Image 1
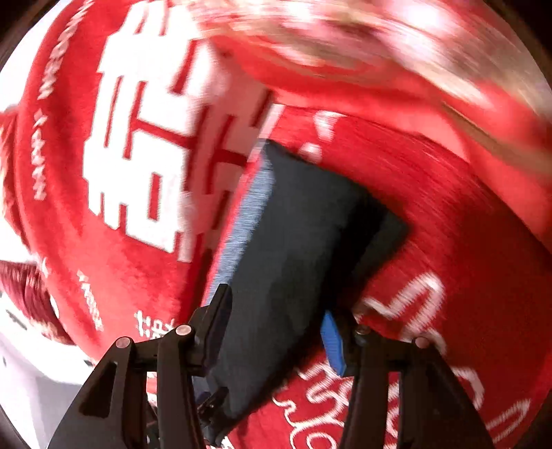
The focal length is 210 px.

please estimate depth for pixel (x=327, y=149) About 15.8 cm
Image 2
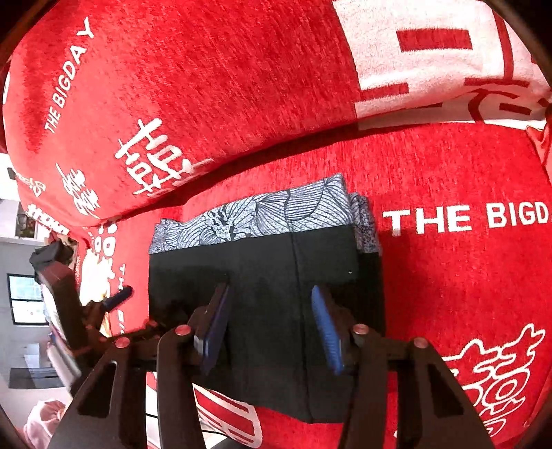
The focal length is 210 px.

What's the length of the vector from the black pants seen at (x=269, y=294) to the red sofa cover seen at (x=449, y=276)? About 15.9 cm
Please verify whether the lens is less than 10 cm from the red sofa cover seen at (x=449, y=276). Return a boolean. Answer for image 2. False
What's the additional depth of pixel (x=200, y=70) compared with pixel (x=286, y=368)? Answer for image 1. About 4.9 cm
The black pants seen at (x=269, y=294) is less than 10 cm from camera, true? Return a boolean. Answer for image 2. False
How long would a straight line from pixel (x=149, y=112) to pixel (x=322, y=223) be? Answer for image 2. About 22.3 cm
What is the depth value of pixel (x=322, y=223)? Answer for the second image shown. About 14.3 cm
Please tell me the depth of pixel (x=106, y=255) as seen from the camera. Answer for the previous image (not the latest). About 31.5 cm
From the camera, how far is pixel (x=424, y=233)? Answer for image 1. About 9.3 cm
